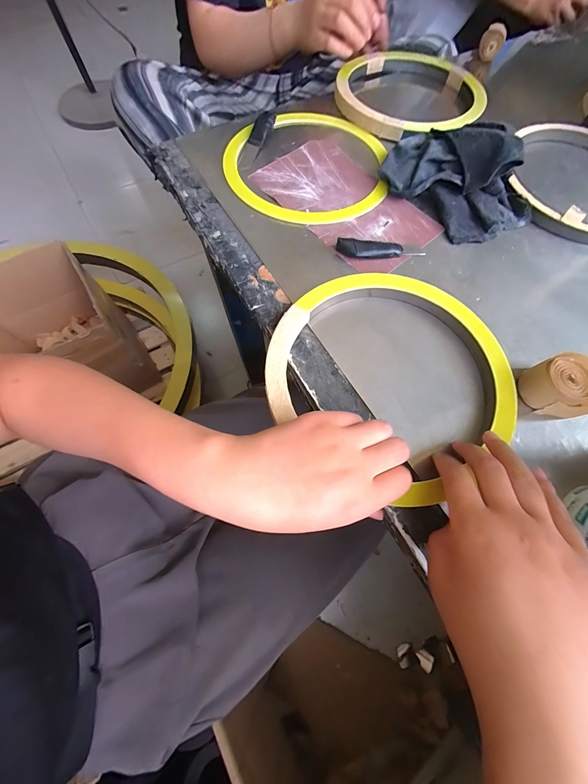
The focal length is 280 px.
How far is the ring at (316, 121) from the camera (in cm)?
38.1
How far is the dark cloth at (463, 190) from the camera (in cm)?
34.9
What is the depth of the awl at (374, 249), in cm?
32.7
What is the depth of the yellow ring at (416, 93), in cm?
44.0
